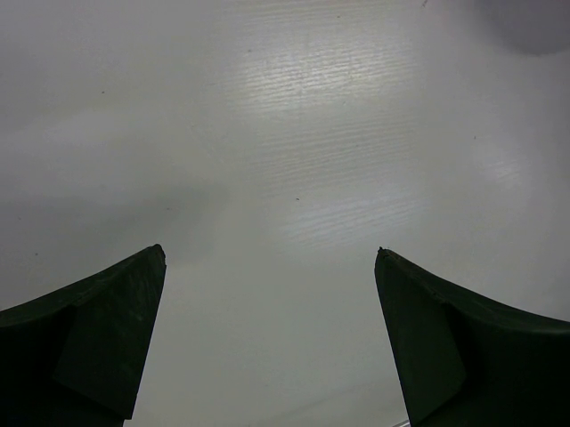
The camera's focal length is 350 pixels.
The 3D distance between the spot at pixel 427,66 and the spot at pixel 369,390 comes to 34.3 centimeters.
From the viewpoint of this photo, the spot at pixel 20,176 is 22.0 centimeters away.
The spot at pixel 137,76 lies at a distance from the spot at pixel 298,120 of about 11.6 centimeters.
